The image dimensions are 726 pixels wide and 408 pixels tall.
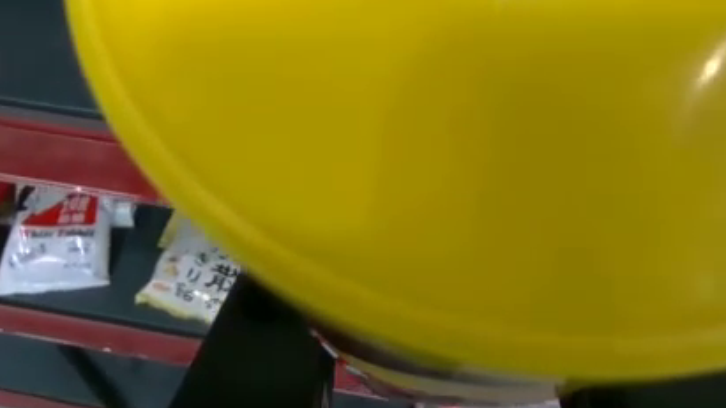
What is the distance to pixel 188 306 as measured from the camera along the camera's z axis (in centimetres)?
68.0

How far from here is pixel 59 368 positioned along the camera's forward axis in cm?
108.5

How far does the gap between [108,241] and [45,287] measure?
86 mm

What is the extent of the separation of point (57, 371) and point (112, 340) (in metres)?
0.469

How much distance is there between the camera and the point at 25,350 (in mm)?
1104

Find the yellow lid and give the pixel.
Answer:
[532, 99]

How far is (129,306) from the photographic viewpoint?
27.55 inches

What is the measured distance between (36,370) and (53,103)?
95.0cm

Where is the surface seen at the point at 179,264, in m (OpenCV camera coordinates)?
(-0.215, 0.070, 0.696)

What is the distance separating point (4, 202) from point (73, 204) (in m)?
0.092

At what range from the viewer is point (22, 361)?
109.5cm

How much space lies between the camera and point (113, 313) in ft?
2.291

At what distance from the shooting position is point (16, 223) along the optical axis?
2.355 ft

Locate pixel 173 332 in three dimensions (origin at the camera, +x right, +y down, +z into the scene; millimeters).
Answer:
(-216, 148, 685)

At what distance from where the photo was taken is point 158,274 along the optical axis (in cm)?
69.4
